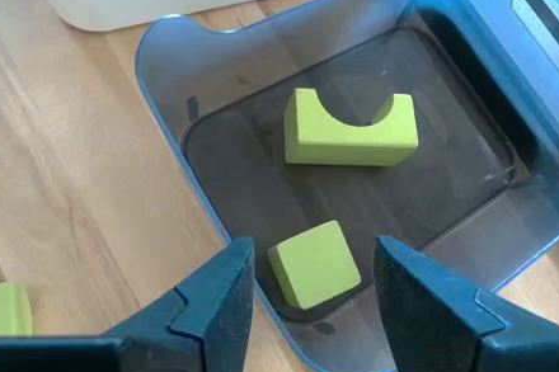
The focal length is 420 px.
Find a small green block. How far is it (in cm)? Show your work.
Position in the image: (315, 269)
Edges: (300, 234), (327, 299)
Apparent size = √((327 − 300)² + (299 − 234)²) = 70 px
True size ≈ 3.0 cm
Distance = focal length × true size ÷ apparent size = 420 × 3.0 ÷ 70 = 18.0 cm
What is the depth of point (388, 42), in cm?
25.5
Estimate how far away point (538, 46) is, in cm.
21.3
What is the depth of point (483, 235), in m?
0.233
